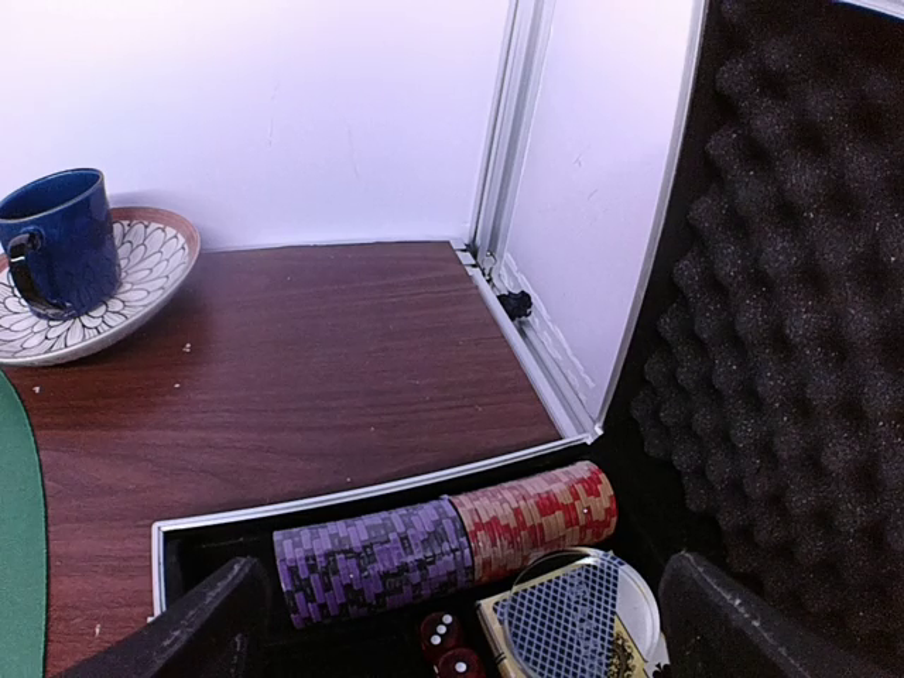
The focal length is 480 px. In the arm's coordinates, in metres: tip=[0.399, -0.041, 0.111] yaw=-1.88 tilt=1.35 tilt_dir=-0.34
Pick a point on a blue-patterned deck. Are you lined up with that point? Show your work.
Blue-patterned deck: at (565, 622)
Where the gripper would land if lowered vertically: below the picture
Error right in the picture ≈ 0.047 m
Error up in the picture ≈ 0.019 m
Picture right, in the arm's axes = (cos(yaw), sin(yaw)) = (cos(-1.88), sin(-1.88)) = (-0.304, -0.953)
Picture up, in the arm's axes = (-sin(yaw), cos(yaw)) = (0.953, -0.304)
Move = error right × picture right + error up × picture up = 0.047 × (-0.304, -0.953) + 0.019 × (0.953, -0.304) = (0.004, -0.051) m
Target = tip + move = (0.399, -0.041) + (0.004, -0.051) = (0.403, -0.092) m
Length of the move = √(0.004² + (-0.051)²) = 0.051 m
Lined up (within 0.02 m)? 0.051 ≥ 0.02, so no
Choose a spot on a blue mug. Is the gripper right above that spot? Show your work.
Blue mug: at (60, 240)
Where the gripper would land if lowered vertically: below the picture
Error right in the picture ≈ -0.255 m
Error up in the picture ≈ 0.177 m
Picture right, in the arm's axes = (cos(yaw), sin(yaw)) = (cos(-1.88), sin(-1.88)) = (-0.304, -0.953)
Picture up, in the arm's axes = (-sin(yaw), cos(yaw)) = (0.953, -0.304)
Move = error right × picture right + error up × picture up = -0.255 × (-0.304, -0.953) + 0.177 × (0.953, -0.304) = (0.246, 0.189) m
Target = tip + move = (0.399, -0.041) + (0.246, 0.189) = (0.645, 0.148) m
Length of the move = √(0.246² + 0.189²) = 0.310 m
Lined up (within 0.02 m)? 0.310 ≥ 0.02, so no
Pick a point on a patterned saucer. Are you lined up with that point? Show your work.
Patterned saucer: at (149, 262)
Where the gripper would land if lowered vertically: below the picture
Error right in the picture ≈ -0.246 m
Error up in the picture ≈ 0.260 m
Picture right, in the arm's axes = (cos(yaw), sin(yaw)) = (cos(-1.88), sin(-1.88)) = (-0.304, -0.953)
Picture up, in the arm's axes = (-sin(yaw), cos(yaw)) = (0.953, -0.304)
Move = error right × picture right + error up × picture up = -0.246 × (-0.304, -0.953) + 0.260 × (0.953, -0.304) = (0.323, 0.155) m
Target = tip + move = (0.399, -0.041) + (0.323, 0.155) = (0.722, 0.114) m
Length of the move = √(0.323² + 0.155²) = 0.358 m
Lined up (within 0.02 m)? 0.358 ≥ 0.02, so no
